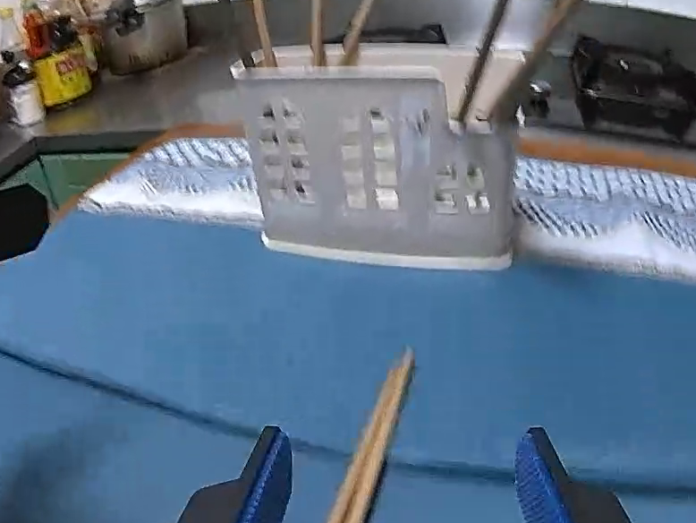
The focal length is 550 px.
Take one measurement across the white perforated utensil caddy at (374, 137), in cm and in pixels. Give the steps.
Actual size ≈ 15.9 cm
Edge pixels: (374, 46), (374, 262)
Apparent size = 262 - 46 = 216 px
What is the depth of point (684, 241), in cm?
41.0
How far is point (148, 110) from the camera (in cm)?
83.9
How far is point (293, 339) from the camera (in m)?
0.341
